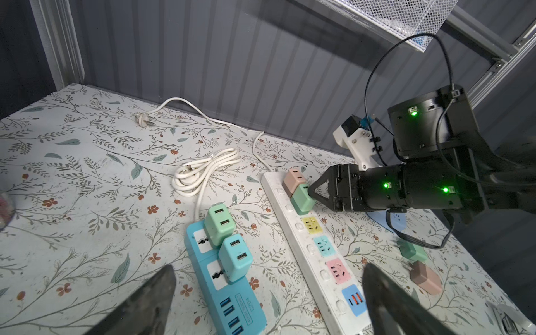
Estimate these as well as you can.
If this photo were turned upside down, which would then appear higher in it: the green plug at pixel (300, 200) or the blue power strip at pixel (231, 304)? the blue power strip
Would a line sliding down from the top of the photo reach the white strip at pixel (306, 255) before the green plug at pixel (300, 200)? no
